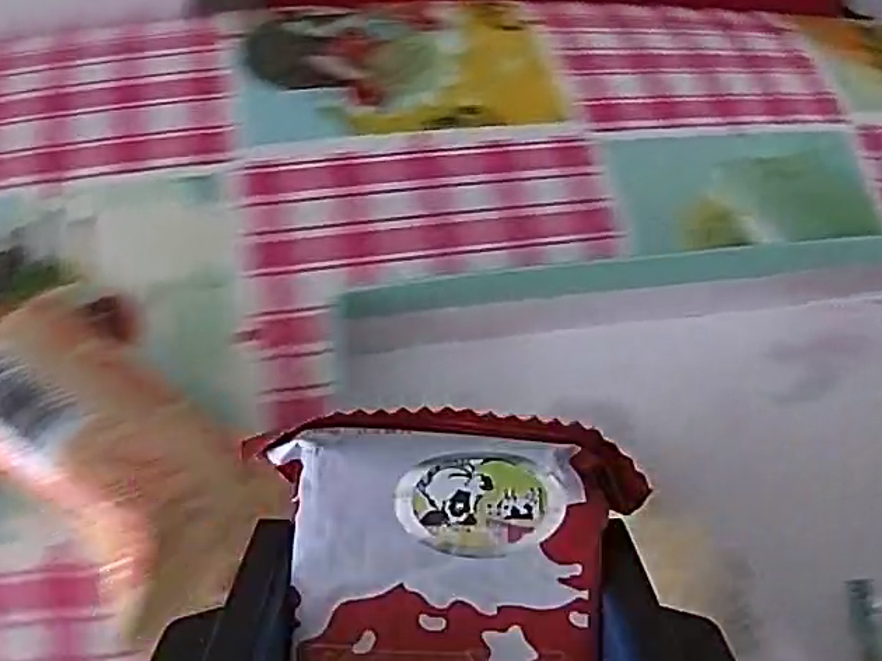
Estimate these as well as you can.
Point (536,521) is 12 cm above the table.
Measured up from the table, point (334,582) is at 12 cm.
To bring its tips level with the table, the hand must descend 9 cm.
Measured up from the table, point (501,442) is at 12 cm.
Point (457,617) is 12 cm above the table.
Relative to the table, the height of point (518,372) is 0 cm.
